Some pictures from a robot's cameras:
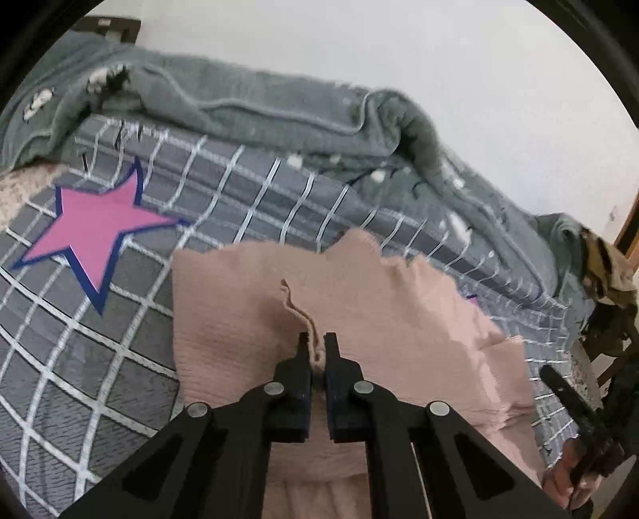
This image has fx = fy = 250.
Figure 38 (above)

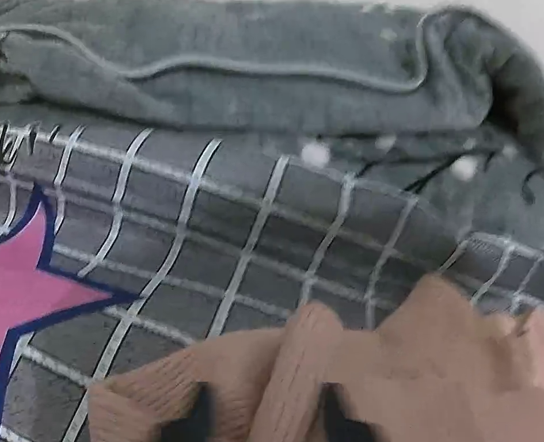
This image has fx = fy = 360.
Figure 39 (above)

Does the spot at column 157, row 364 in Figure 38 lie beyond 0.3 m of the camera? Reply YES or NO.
NO.
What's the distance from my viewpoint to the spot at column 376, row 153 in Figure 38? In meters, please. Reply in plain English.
It's about 0.300 m away.
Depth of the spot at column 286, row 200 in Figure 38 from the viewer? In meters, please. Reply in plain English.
The spot at column 286, row 200 in Figure 38 sits about 0.256 m away.
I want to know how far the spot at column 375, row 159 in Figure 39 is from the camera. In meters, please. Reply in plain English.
The depth is 0.244 m.
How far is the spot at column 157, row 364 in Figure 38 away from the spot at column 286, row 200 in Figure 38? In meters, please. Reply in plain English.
Straight line: 0.204 m.
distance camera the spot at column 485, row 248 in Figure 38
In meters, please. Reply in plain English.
The spot at column 485, row 248 in Figure 38 sits about 0.355 m away.
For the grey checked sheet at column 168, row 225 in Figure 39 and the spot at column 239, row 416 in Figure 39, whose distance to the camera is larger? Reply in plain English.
The grey checked sheet at column 168, row 225 in Figure 39 is farther.
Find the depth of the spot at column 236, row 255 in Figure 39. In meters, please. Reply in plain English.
0.218 m from the camera.
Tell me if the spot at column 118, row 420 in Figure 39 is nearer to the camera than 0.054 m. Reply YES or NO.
NO.
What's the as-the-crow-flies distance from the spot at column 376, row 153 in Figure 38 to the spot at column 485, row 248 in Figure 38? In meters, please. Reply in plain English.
Around 0.251 m, point to point.
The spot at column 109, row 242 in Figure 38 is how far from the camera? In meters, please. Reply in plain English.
That's 0.142 m.
